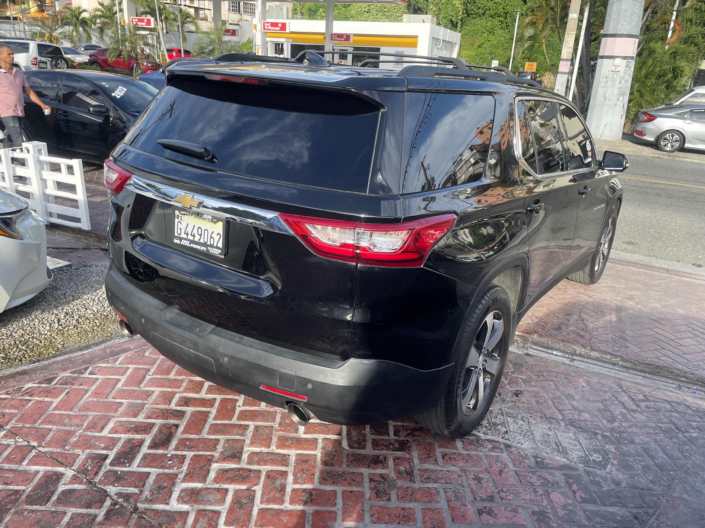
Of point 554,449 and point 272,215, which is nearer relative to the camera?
point 272,215

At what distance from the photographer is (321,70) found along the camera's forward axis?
8.78ft

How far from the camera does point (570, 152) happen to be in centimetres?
414

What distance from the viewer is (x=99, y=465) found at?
2777 millimetres

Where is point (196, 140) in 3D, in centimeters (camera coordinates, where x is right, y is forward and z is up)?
(-72, 265, 57)

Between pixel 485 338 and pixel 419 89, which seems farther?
pixel 485 338

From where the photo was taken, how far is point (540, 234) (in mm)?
3504

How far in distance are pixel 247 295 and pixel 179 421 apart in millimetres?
1132

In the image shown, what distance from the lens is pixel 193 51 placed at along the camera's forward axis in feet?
137

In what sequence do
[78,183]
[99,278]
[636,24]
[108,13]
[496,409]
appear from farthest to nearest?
[108,13] > [636,24] > [78,183] > [99,278] > [496,409]

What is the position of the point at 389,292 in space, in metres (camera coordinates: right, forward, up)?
(0.15, 2.27, -0.11)

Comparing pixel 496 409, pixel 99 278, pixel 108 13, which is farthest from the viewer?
pixel 108 13

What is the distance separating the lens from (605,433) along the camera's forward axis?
10.8 ft

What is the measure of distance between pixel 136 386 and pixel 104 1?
74.4m

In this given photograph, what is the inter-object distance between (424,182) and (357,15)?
235 feet

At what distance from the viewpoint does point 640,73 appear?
21359 mm

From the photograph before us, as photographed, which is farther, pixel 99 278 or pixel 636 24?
pixel 636 24

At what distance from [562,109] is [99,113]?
7.48 metres

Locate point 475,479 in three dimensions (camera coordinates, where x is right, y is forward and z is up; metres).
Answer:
(0.61, 2.85, -1.07)

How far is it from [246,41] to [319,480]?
64.9 m

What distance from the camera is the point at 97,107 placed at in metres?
8.38

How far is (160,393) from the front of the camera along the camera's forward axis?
11.1ft

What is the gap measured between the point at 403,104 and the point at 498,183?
32.2 inches
